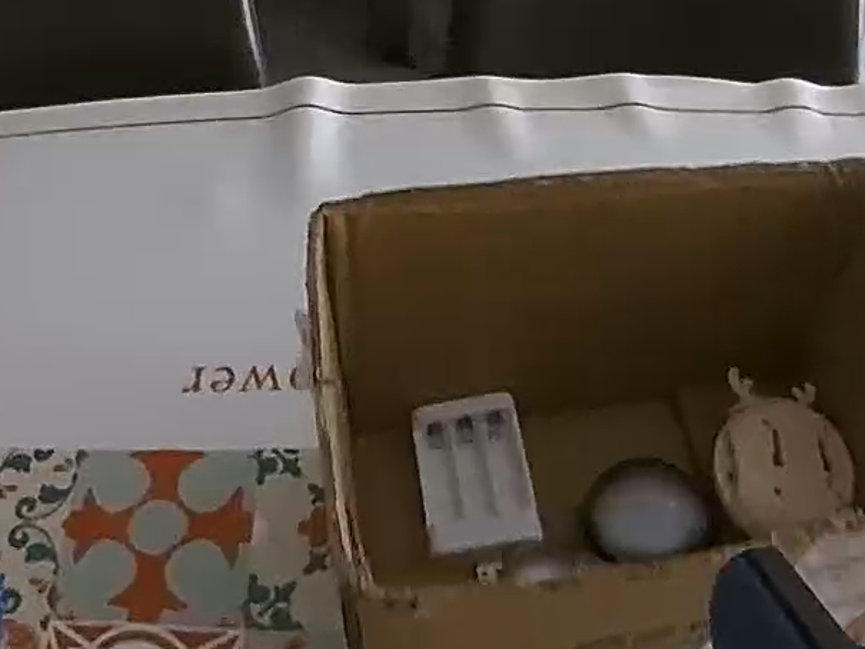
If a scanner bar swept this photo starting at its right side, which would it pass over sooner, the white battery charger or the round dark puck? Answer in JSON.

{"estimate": "the round dark puck"}

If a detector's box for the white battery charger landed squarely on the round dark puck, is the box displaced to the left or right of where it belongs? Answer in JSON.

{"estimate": "right"}

